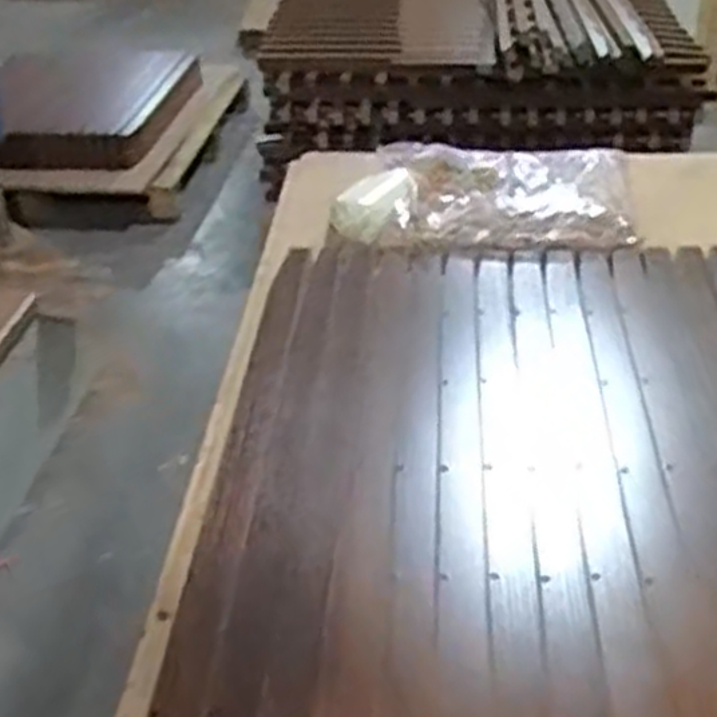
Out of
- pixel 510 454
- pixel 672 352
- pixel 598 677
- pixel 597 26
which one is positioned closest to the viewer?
pixel 598 677

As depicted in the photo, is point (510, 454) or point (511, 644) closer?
point (511, 644)

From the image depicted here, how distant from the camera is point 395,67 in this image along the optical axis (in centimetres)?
249.9

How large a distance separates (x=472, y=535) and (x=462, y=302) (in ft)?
1.217

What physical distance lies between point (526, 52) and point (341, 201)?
139.2 centimetres

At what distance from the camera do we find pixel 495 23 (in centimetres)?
251.8

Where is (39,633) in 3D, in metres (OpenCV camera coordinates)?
(-0.580, 0.500, 1.916)

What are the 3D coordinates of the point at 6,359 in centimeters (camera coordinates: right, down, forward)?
(-66.1, 0.0, 195.4)

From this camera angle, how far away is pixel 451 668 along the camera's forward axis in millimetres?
738

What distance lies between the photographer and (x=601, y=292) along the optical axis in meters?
1.153

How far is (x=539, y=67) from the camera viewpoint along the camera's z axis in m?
2.512

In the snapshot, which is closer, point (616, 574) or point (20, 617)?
point (616, 574)

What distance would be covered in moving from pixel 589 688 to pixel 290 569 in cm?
24.5

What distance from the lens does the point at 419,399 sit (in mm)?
997

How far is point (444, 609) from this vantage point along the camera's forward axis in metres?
0.781

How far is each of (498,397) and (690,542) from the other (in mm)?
245

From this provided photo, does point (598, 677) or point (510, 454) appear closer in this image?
point (598, 677)

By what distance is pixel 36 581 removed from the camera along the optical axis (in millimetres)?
2005

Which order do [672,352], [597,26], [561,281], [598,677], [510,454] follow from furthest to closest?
[597,26]
[561,281]
[672,352]
[510,454]
[598,677]

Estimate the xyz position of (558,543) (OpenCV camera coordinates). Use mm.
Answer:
(162, 149, 826)

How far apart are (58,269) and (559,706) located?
1849 millimetres

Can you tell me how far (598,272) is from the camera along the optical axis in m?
1.199

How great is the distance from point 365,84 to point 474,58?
10.91 inches
